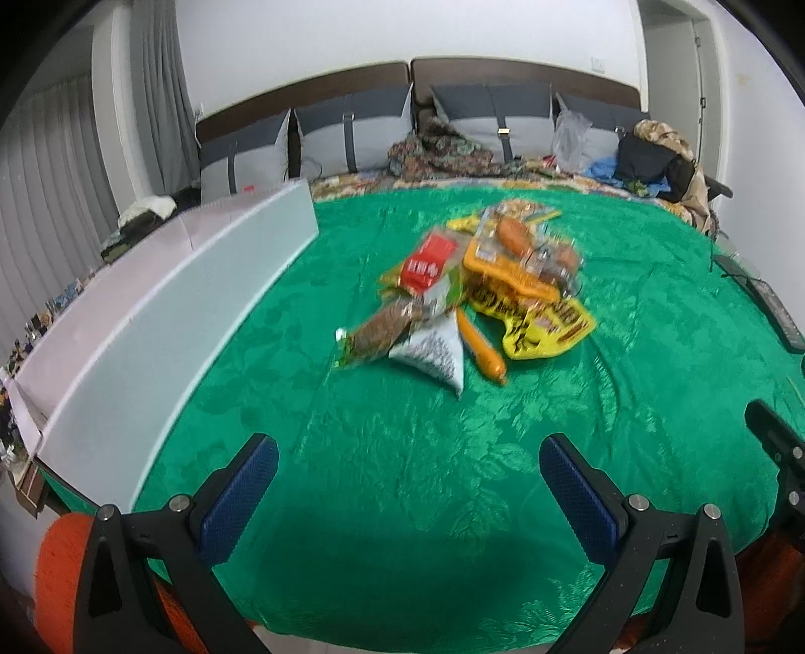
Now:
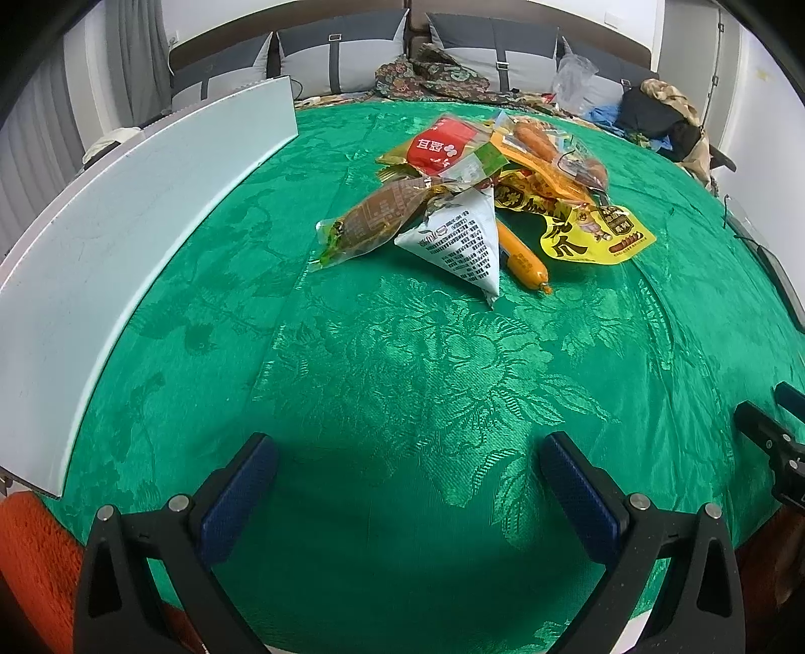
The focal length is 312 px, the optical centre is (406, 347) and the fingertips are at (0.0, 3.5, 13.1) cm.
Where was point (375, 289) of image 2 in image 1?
[377, 387]
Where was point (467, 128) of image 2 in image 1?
[448, 243]
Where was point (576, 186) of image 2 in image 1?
[541, 281]
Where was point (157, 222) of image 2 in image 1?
[210, 321]
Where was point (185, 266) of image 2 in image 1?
[235, 358]
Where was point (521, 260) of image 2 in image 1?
[484, 358]
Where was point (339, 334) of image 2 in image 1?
[352, 419]
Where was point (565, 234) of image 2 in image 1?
[523, 332]
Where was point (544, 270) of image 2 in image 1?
[502, 365]
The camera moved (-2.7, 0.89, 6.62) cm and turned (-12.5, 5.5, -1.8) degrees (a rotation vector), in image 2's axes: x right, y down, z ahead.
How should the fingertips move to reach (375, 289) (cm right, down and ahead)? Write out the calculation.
Same point in image 1: (377, 387)
Lens distortion: small
Without the rotation = (377, 387) rotated by (12.5, -5.5, 1.8) degrees = (346, 317)
Shift in x = 346 − 375 = -29 px
Pixels from centre = 346 − 406 = -60 px
Depth = (focal length × move right − pixels from centre × move ahead) / shift = (312 × (-2.7) − (-60) × 6.62) / (-29) = (-842.4 − (-397.2)) / (-29) = -445.2 / (-29) = 15.4 cm
Right of the camera = (x − centre x) × depth / focal length = (375 − 406) × 15.4 / 312 = -1.5 cm
Down from the camera = (y − centre y) × depth / focal length = (289 − 347) × 15.4 / 312 = -2.9 cm
From the fingertips = (right, down, depth) − fingertips = (-1.5, -2.9, 15.4) − (0.0, 3.5, 13.1) = (-1.5, -6.4, 2.3) cm
Would closing now pinch that exact spot? no
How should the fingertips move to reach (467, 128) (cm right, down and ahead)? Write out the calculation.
Same point in image 1: (448, 243)
Lens distortion: too large to triangulate
Estimated depth ≈ 18.4 cm
Right of the camera ≈ 4.5 cm
Down from the camera ≈ -16.1 cm
From the fingertips = (right, down, depth) − fingertips = (4.5, -16.1, 18.4) − (0.0, 3.5, 13.1) = (4.5, -19.6, 5.3) cm
Would closing now pinch that exact spot? no
